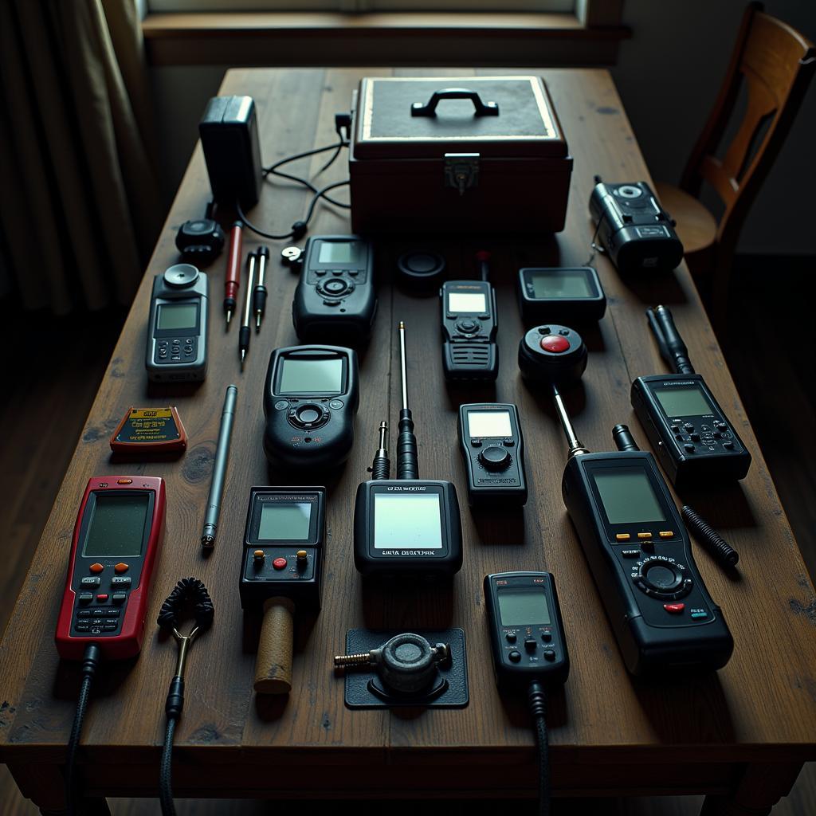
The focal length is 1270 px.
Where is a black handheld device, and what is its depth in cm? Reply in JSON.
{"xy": [406, 511], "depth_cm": 127.1}
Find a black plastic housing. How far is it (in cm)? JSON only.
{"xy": [635, 559], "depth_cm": 121.5}
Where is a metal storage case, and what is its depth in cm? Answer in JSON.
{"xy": [457, 156], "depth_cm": 164.0}
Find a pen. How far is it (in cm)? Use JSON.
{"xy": [219, 468], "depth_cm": 136.8}
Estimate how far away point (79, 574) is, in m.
1.23
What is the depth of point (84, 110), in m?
2.26
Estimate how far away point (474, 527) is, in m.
1.32
